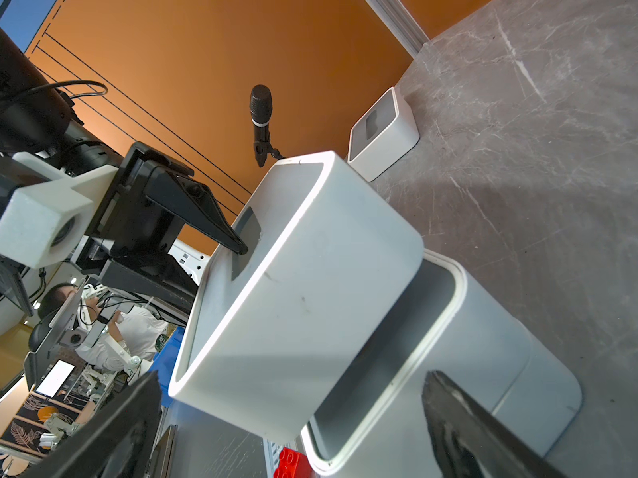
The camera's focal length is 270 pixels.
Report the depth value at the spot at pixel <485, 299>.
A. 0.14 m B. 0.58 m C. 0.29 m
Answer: A
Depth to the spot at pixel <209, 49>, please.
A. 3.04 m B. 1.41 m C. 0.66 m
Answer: C
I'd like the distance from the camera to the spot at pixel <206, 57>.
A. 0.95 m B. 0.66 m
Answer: B
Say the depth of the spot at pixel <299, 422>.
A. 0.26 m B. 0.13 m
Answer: B
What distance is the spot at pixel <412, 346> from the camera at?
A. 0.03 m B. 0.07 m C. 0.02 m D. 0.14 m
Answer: D
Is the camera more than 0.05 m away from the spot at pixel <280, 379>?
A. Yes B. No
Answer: A
